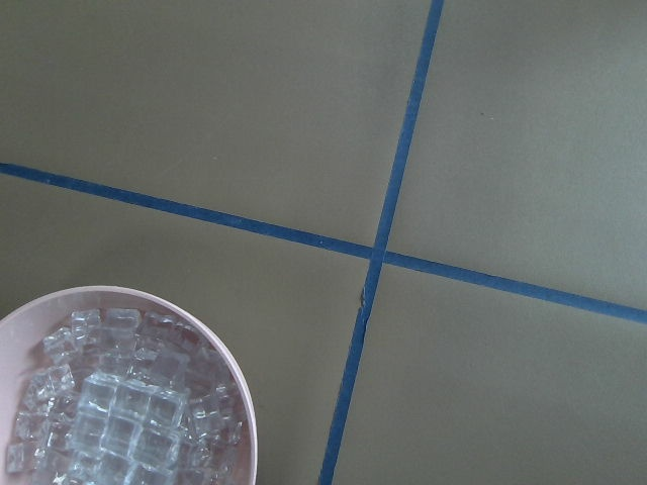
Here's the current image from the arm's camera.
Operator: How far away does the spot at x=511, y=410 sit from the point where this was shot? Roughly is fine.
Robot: 36cm.
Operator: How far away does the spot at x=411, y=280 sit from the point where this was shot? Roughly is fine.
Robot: 38cm.
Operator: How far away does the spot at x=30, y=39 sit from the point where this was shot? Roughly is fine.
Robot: 42cm.
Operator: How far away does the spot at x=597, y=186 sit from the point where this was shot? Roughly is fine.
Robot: 38cm.
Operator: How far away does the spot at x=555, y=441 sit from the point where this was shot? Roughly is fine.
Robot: 36cm.
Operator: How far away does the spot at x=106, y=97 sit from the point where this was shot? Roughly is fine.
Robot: 41cm.
